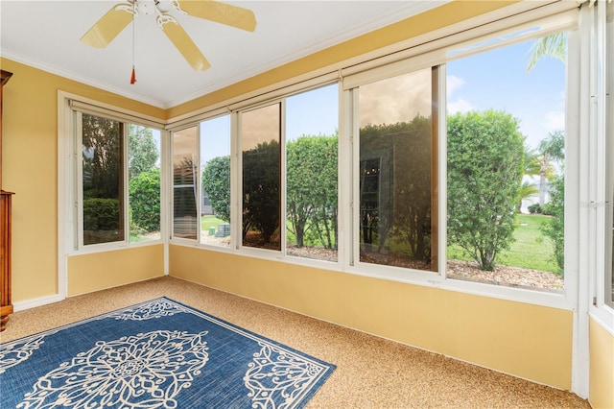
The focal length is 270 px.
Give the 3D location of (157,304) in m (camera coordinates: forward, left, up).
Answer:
(3.15, 1.77, -1.19)

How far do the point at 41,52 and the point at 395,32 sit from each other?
3710 mm

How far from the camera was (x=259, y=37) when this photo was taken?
2.64m

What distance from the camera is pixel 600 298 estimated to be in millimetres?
1599

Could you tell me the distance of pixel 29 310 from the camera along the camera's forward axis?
2.96m

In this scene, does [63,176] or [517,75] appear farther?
[63,176]

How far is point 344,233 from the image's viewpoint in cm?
265

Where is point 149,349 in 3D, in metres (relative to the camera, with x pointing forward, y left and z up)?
(2.18, 1.30, -1.20)

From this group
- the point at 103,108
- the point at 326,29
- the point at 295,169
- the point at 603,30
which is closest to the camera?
the point at 603,30

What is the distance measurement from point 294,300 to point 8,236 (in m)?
2.87

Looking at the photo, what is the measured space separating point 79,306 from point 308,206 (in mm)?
2912

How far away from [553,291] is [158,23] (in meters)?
3.37

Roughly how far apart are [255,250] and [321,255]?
37.7 inches

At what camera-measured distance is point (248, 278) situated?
341cm

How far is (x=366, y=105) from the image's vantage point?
256 centimetres

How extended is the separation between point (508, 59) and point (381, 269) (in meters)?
1.93

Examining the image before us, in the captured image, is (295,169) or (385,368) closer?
(385,368)

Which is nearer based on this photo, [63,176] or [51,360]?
[51,360]

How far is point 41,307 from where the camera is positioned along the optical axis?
3.05 m

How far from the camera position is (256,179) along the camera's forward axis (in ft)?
11.1

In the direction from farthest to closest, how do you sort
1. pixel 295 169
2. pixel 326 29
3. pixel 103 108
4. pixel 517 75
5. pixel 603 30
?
pixel 103 108 → pixel 295 169 → pixel 326 29 → pixel 517 75 → pixel 603 30

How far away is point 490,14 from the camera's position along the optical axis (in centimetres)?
191

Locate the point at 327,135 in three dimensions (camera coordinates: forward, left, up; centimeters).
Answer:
(281, -22, 73)
